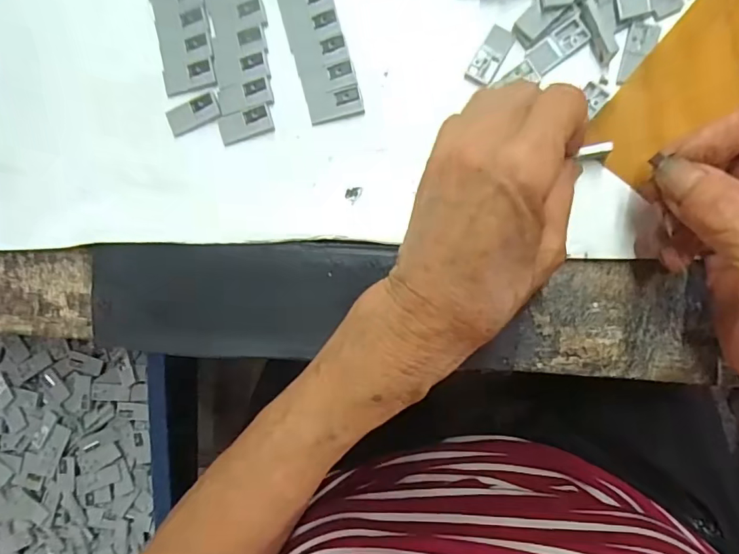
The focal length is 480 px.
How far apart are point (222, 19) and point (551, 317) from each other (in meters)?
0.22

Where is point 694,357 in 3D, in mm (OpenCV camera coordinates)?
(156, 38, 231)

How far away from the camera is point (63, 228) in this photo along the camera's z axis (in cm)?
25.4

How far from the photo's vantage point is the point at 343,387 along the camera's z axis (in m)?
0.20

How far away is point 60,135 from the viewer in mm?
262

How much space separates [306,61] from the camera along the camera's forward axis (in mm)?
243

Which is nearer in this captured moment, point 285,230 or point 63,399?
point 285,230

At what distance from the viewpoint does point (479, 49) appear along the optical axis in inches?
9.25

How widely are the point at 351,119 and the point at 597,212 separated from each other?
12.8cm

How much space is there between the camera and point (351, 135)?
0.802 ft

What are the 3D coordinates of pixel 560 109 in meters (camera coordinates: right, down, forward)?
(0.067, -0.059, 0.170)

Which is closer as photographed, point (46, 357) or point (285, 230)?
point (285, 230)

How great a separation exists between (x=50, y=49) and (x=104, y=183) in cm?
8.1

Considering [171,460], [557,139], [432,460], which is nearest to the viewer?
[557,139]

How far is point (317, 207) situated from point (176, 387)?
21.6 centimetres

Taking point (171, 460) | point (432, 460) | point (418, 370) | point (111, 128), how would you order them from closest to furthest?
1. point (418, 370)
2. point (111, 128)
3. point (432, 460)
4. point (171, 460)

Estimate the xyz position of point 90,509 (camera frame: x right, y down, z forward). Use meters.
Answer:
(-0.234, 0.194, 0.403)

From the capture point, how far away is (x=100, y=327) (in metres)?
0.25

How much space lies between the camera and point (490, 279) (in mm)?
174

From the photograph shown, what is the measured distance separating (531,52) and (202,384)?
0.32m

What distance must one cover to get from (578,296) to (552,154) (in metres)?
0.10

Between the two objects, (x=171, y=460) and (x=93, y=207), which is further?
(x=171, y=460)

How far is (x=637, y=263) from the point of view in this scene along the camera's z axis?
231mm
